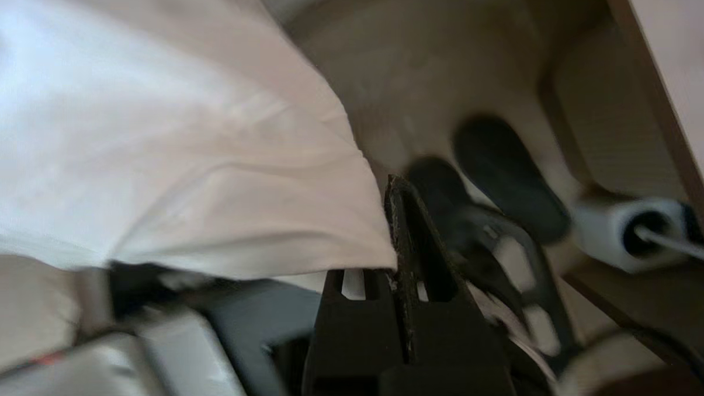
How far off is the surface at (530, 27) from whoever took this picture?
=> 723 millimeters
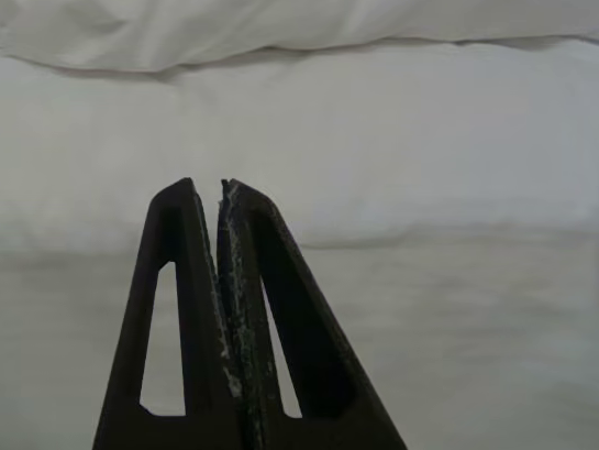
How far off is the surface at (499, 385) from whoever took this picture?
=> 472 millimeters
